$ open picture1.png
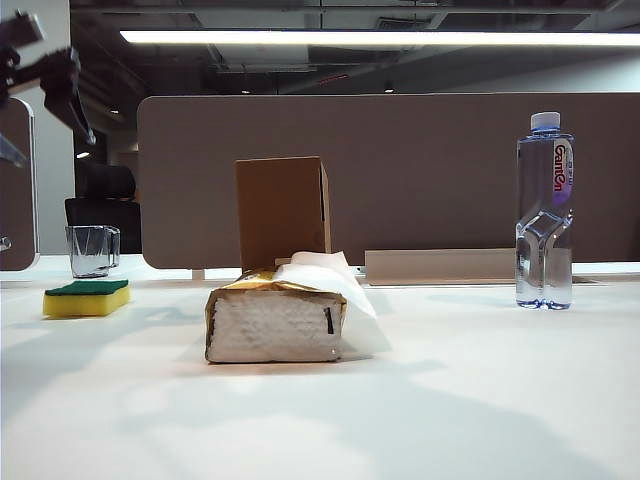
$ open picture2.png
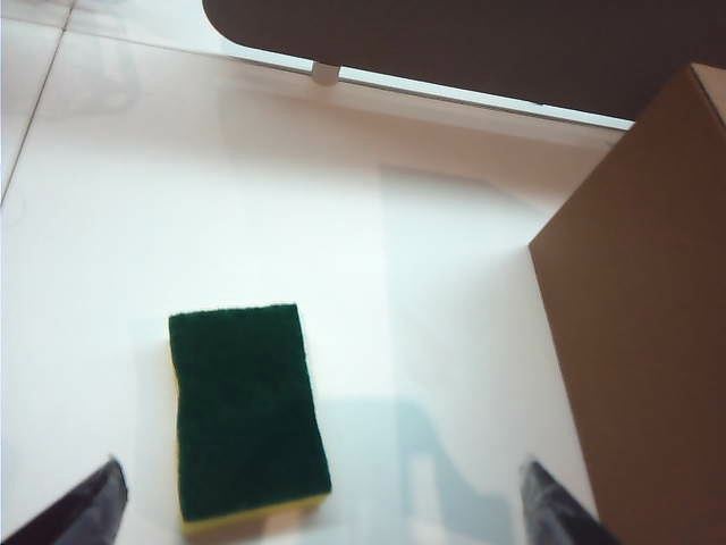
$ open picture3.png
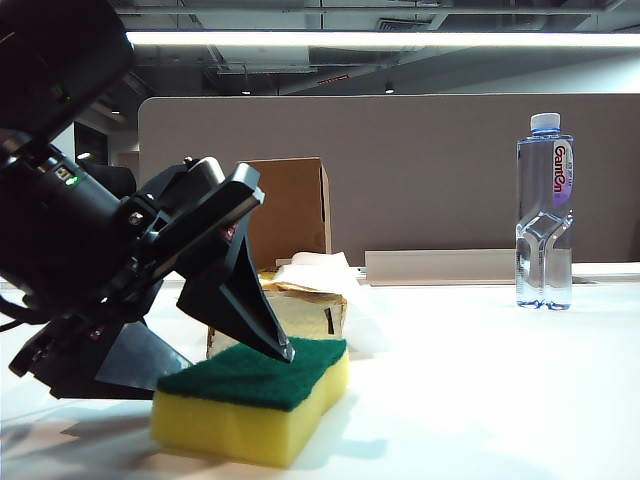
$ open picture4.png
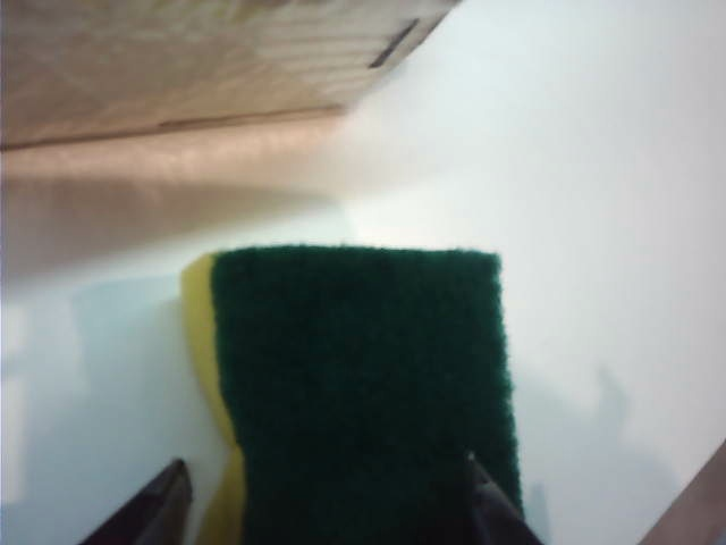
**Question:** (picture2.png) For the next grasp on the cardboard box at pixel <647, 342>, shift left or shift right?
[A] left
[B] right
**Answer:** B

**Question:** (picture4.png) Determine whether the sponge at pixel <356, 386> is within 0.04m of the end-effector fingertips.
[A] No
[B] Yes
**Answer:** B

